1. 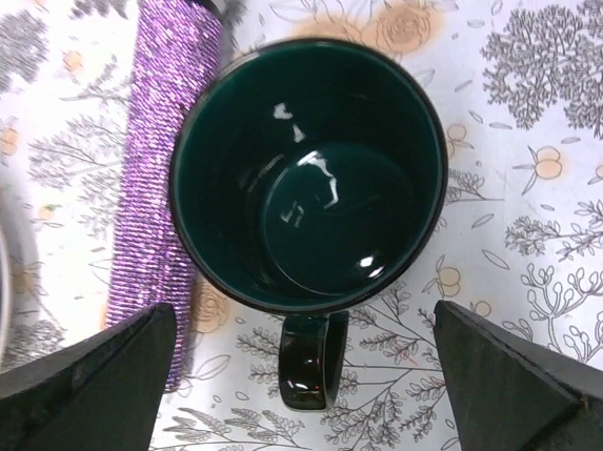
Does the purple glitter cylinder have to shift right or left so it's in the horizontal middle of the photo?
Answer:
right
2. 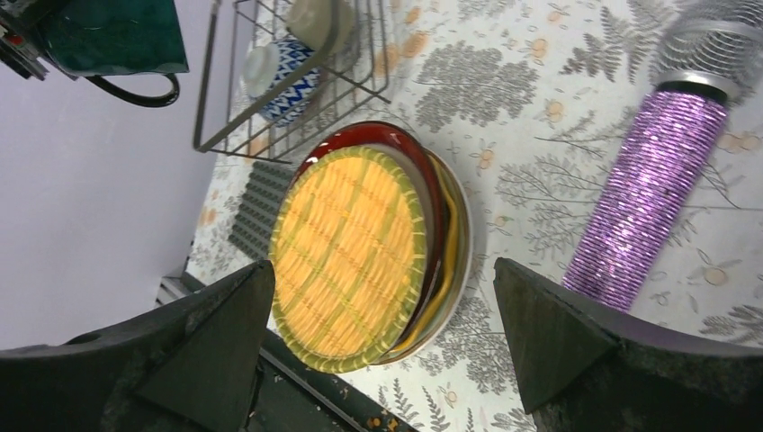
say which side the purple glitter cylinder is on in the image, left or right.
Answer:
right
